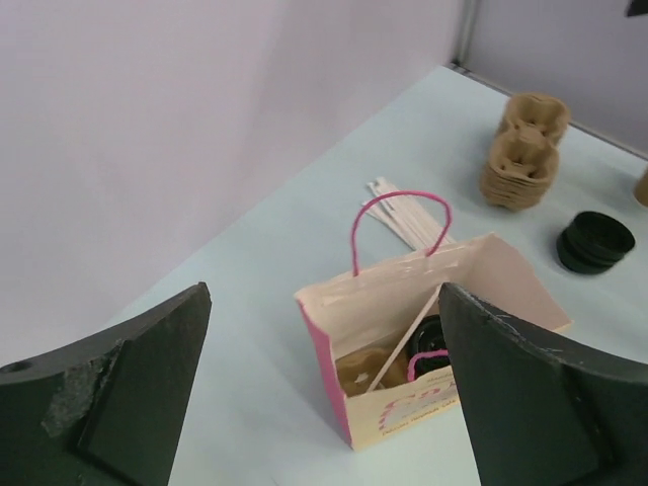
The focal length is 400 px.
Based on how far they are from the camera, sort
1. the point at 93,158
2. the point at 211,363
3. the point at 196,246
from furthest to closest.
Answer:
the point at 196,246 > the point at 211,363 > the point at 93,158

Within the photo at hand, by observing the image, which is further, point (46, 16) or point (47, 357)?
point (46, 16)

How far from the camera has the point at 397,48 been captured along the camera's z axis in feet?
2.631

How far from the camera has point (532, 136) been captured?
0.675 metres

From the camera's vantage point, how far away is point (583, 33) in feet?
2.496

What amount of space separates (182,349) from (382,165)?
0.725 meters

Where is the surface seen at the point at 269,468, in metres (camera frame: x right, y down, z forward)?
(-0.079, 0.305, 0.539)

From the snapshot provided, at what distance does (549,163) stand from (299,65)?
1.431 ft

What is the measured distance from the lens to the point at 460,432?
539 mm

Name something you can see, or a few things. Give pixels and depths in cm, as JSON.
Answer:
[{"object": "takeout coffee", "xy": [430, 339], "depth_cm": 49.7}]

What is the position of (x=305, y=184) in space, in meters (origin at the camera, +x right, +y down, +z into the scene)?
(-0.044, -0.123, 0.792)

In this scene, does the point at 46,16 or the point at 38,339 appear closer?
the point at 46,16

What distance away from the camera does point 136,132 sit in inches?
19.90

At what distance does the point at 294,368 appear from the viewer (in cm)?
60.7

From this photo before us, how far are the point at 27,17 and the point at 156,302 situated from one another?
0.445 metres

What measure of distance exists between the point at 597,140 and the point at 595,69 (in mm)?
142

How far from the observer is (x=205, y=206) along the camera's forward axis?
2.212ft

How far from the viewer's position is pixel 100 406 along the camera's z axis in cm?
7.8
